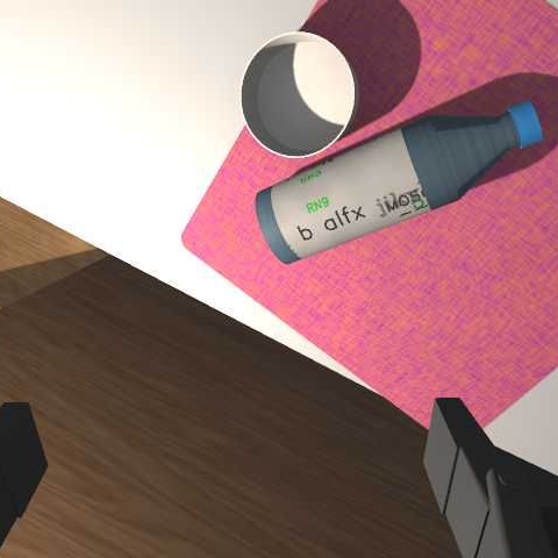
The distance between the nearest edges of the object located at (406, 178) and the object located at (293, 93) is 0.3 in.
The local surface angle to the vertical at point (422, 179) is 82 degrees.
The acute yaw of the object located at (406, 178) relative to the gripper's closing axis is 25 degrees.
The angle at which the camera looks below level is 65 degrees.
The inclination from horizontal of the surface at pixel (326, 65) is 0 degrees.
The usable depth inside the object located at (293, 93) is 1.5 in.
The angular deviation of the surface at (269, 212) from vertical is 60 degrees.
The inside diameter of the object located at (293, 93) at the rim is 3.4 in.
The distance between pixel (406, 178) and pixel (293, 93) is 5.2 in.
